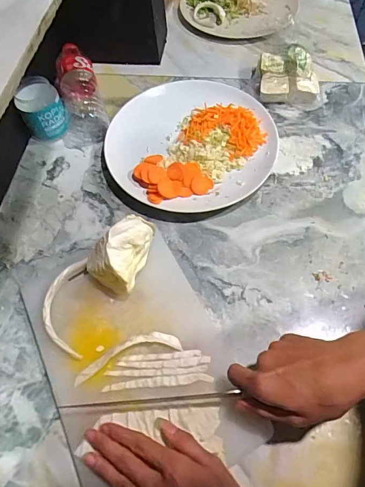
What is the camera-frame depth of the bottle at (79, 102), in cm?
65.3
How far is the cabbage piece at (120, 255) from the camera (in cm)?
48.0
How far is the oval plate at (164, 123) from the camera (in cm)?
60.5
